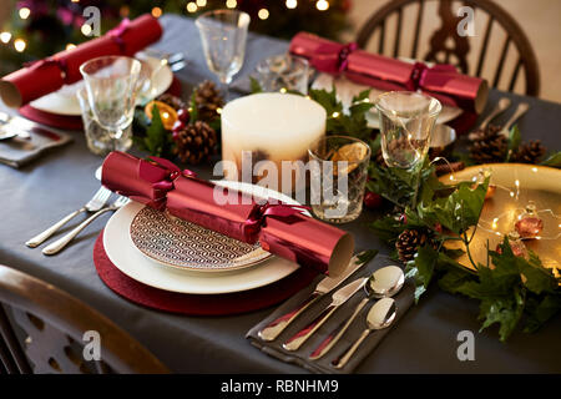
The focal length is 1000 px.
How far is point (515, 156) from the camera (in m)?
1.502
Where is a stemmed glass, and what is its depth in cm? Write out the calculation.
Pixel: (407, 129)
Opposite edges: (405, 91), (413, 203)
Size in the image = √((413 - 405)² + (203 - 91)²) = 112 px
Physical size ≈ 15.1 cm
Depth = focal length × physical size / size in the image = 1000 × 15.1 / 112 = 134.8 cm
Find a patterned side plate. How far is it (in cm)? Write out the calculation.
Pixel: (190, 245)
Opposite edges: (131, 228), (271, 256)
Size in the image = √((271 - 131)² + (256 - 228)²) = 143 px
Physical size ≈ 18.6 cm
Depth = focal length × physical size / size in the image = 1000 × 18.6 / 143 = 130.1 cm
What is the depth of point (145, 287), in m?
1.263
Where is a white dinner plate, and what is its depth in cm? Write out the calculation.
Pixel: (188, 277)
Opposite edges: (106, 249), (296, 269)
Size in the image = √((296 - 106)² + (269 - 249)²) = 191 px
Physical size ≈ 24.1 cm
Depth = focal length × physical size / size in the image = 1000 × 24.1 / 191 = 126.2 cm
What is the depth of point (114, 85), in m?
1.472
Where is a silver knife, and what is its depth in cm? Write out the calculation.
Pixel: (308, 301)
Opposite edges: (261, 338), (359, 261)
Size in the image = √((359 - 261)² + (338 - 261)²) = 125 px
Physical size ≈ 14.9 cm
Depth = focal length × physical size / size in the image = 1000 × 14.9 / 125 = 119.2 cm
